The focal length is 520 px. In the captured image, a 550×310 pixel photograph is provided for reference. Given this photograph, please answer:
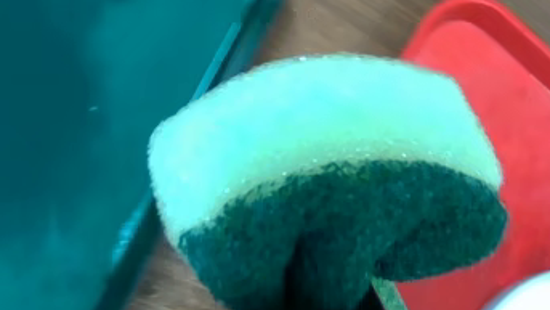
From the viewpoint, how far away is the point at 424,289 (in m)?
0.323

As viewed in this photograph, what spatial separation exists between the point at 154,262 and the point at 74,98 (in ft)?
0.300

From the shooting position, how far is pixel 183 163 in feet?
0.204

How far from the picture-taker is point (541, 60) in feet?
1.084

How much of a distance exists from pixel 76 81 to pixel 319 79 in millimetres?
225

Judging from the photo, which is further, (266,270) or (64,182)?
(64,182)

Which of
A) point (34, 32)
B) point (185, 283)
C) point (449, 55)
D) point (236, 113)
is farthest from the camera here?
point (449, 55)

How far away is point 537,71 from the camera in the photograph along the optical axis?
13.26 inches

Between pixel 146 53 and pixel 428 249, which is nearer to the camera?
pixel 428 249

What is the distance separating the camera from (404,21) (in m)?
0.315

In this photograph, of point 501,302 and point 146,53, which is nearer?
point 146,53

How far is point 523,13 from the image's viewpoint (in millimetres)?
342

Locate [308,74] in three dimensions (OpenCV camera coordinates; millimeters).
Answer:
(4, -10, 62)

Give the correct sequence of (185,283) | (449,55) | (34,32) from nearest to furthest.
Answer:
(34,32), (185,283), (449,55)

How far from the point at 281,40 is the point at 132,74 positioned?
8.3 cm

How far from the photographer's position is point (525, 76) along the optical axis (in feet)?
1.109

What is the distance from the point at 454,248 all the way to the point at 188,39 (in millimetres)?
225

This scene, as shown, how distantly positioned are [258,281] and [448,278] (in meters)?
0.292

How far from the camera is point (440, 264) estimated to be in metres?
0.078

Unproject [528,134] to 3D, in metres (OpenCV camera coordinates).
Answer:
(0.173, -0.014, 0.342)

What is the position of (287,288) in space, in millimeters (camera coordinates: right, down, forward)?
(2, 18, 71)

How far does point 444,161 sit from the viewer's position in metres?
0.058
